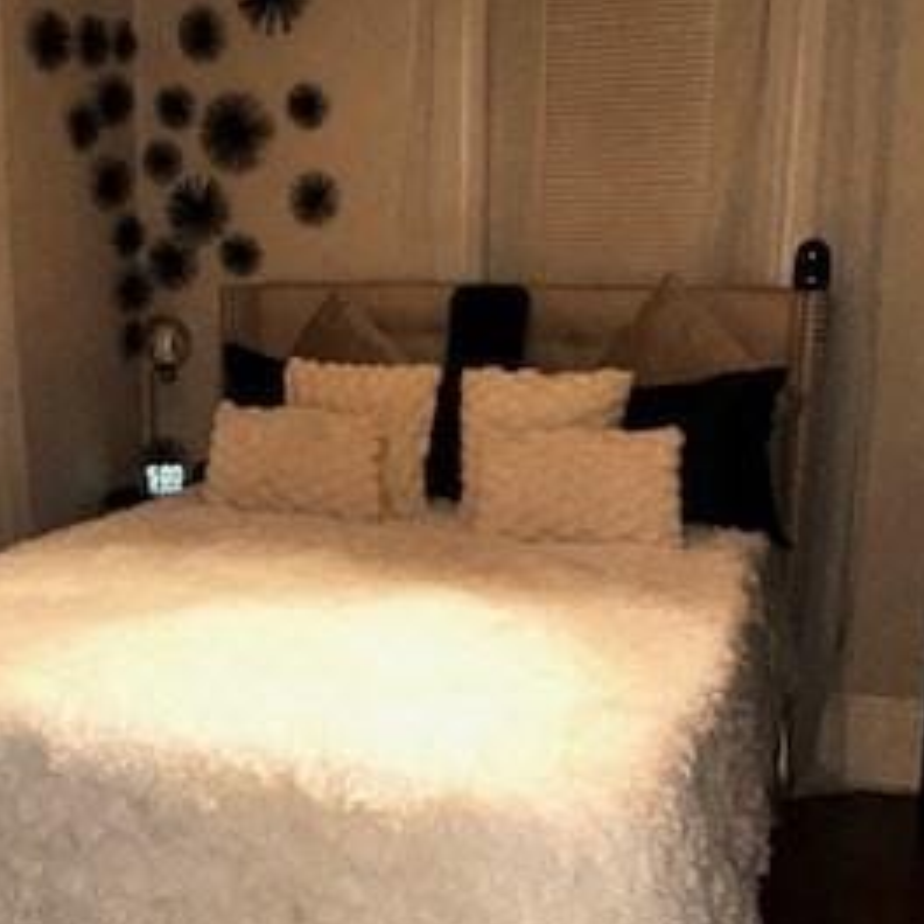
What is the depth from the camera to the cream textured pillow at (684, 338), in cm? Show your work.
Edge pixels: (611, 345), (742, 345)
True size parallel to the image plane ≈ 34.6 cm
Size in pixels = 742 - 611 = 131 px
Focal length ≈ 1150 px
Depth = focal length × true size / size in pixels = 1150 × 34.6 / 131 = 303.7 cm
